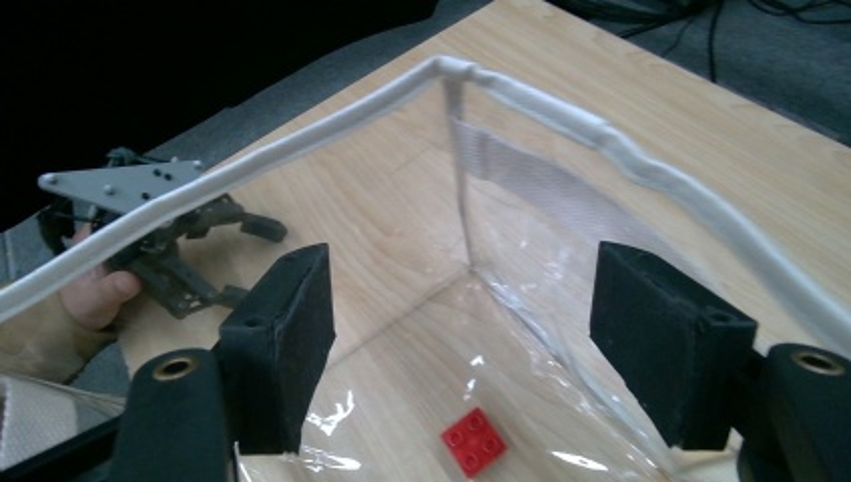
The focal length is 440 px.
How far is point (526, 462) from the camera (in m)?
0.28
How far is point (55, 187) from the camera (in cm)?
25.4
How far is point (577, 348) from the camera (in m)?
0.32
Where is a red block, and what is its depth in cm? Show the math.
Pixel: (474, 442)
Opposite edges: (454, 456), (492, 429)
Span in the image = sqrt((492 - 454)^2 + (456 - 429)^2) = 47 px
Real span: about 2.9 cm
Depth = focal length * real span / span in the image = 440 * 2.9 / 47 = 27.1 cm
